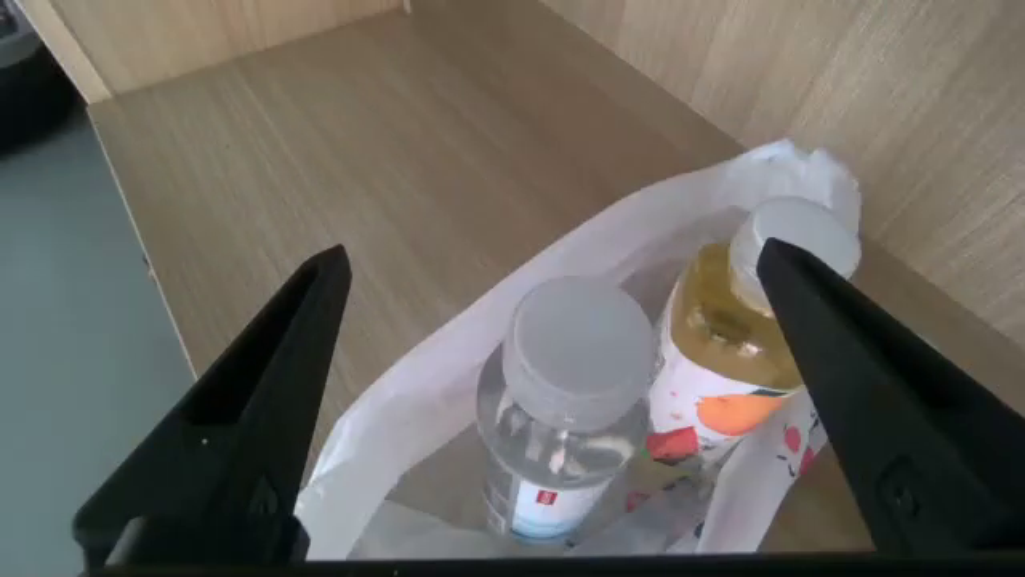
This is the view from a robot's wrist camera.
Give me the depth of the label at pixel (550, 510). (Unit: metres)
0.185 m
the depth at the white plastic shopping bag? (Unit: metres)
0.306 m
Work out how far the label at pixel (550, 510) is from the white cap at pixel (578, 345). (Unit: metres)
0.083 m
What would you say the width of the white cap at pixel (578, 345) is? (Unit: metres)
0.039 m
